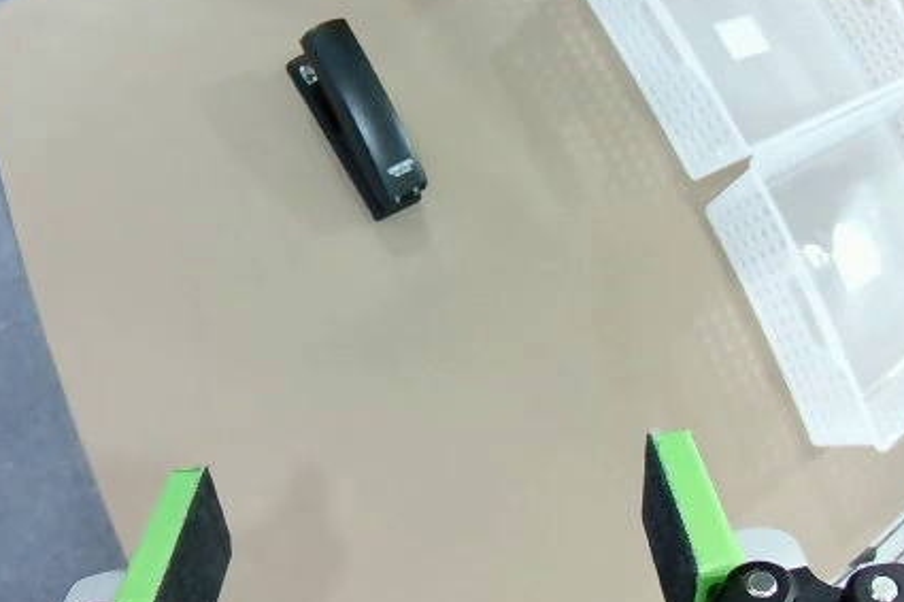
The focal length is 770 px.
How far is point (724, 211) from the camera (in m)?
0.494
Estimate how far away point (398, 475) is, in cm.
42.6
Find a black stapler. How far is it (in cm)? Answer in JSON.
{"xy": [332, 71], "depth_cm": 43.6}
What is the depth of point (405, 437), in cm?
43.3
